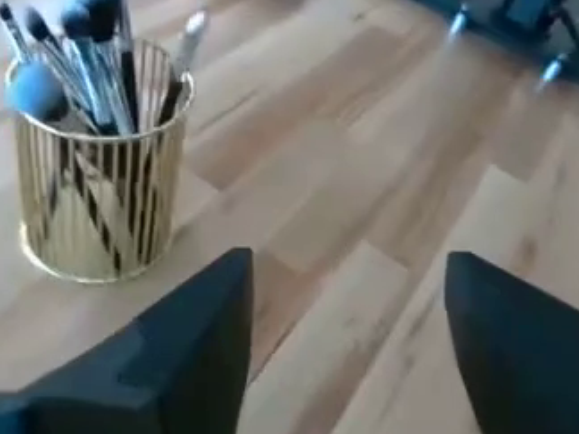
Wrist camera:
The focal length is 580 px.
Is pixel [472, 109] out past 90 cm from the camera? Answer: No
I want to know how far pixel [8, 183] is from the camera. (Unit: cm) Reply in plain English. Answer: Along the camera's viewing axis, pixel [8, 183] is 33.8 cm out.
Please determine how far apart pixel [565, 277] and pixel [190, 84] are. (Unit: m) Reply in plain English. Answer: The real-world distance between pixel [565, 277] and pixel [190, 84] is approximately 0.285 m.
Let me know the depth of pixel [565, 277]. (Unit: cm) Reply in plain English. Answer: The camera sees pixel [565, 277] at a depth of 39.4 cm.
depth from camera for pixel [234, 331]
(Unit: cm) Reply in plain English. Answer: Pixel [234, 331] has a depth from the camera of 8.7 cm.
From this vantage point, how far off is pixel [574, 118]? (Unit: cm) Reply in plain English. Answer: The distance from the camera to pixel [574, 118] is 53.8 cm.
